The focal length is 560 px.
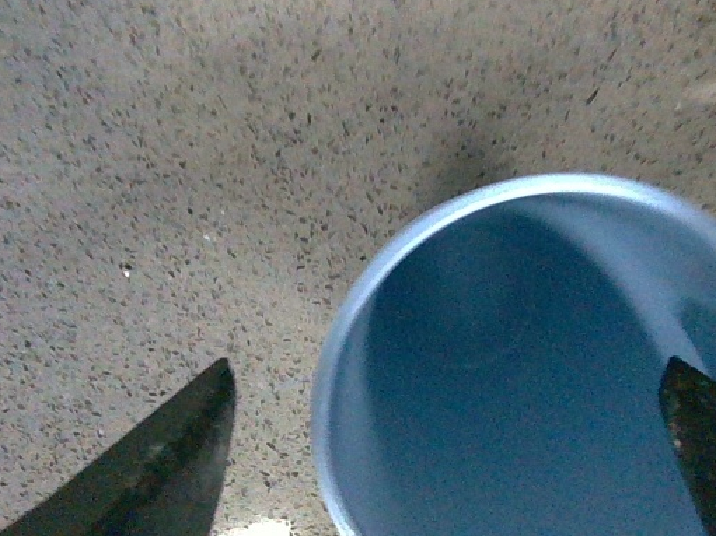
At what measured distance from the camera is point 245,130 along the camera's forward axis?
0.194 metres

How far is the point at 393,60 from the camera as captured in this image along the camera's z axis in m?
0.188

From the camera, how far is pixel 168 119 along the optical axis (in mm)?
195

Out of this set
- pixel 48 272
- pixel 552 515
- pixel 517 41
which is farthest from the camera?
pixel 48 272

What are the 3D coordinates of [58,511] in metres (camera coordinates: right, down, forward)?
(-0.035, 0.028, 0.067)

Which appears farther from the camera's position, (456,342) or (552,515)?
(456,342)

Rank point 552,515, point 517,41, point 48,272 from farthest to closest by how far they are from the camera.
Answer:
point 48,272 > point 517,41 > point 552,515

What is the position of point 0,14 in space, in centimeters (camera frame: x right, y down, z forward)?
(-12.3, -8.7, 19.7)

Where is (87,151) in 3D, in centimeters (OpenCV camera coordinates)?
(-9.4, -4.1, 19.9)

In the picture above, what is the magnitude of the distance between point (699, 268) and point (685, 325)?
0.018m

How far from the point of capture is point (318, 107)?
7.52 inches

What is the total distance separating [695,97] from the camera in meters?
0.181

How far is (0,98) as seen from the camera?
200mm

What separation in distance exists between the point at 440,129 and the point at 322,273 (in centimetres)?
6.4

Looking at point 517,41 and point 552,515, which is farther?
point 517,41

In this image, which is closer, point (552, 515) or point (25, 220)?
point (552, 515)

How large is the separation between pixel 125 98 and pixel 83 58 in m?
0.020

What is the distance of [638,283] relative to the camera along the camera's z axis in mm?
119

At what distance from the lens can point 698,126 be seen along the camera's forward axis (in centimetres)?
18.2

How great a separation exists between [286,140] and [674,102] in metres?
0.133

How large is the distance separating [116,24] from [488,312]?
0.161 metres

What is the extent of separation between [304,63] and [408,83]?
36 mm

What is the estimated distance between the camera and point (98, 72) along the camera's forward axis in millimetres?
196
